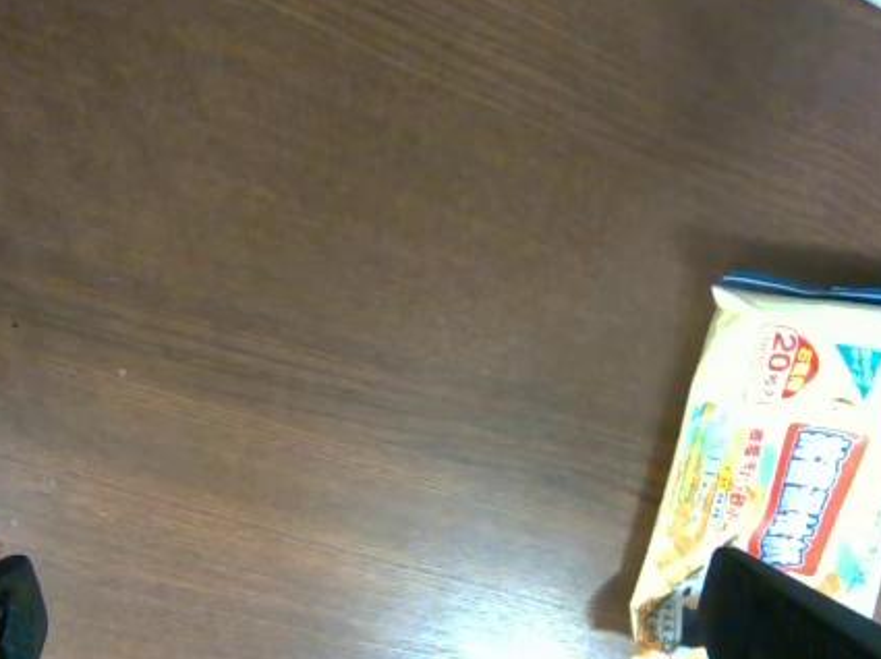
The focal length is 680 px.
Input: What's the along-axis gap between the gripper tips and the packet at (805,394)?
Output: 0.215 m from the fingertips.
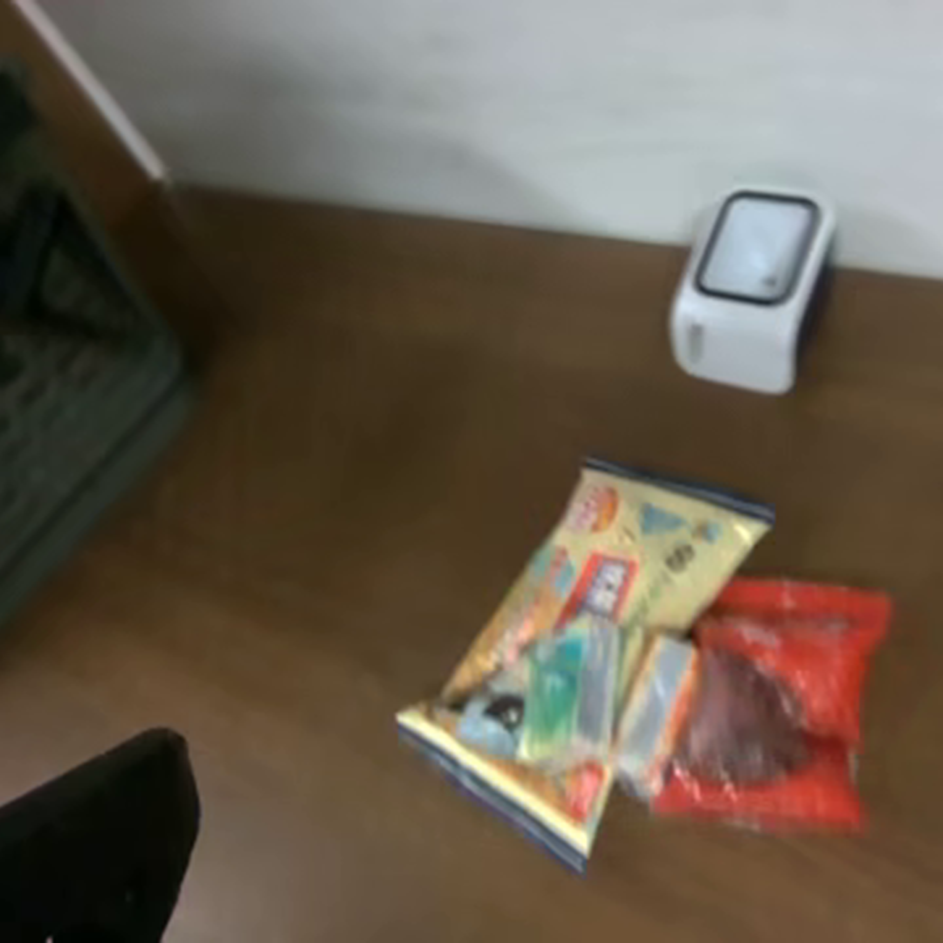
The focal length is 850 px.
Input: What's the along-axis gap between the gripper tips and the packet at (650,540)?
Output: 0.364 m from the fingertips.
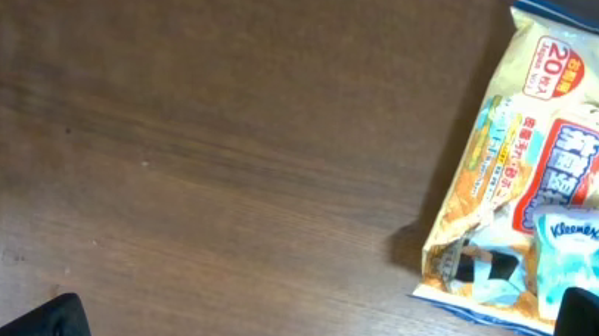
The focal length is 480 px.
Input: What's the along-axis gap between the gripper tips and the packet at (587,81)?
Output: 0.234 m from the fingertips.
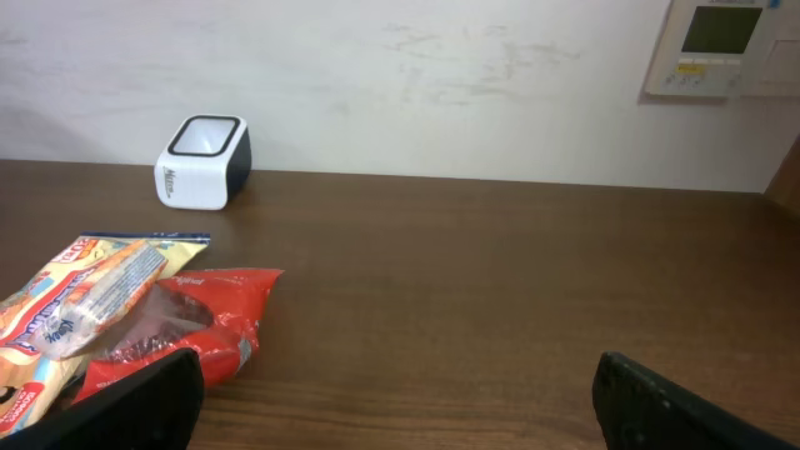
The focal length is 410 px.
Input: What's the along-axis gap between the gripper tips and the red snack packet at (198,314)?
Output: 0.169 m from the fingertips.
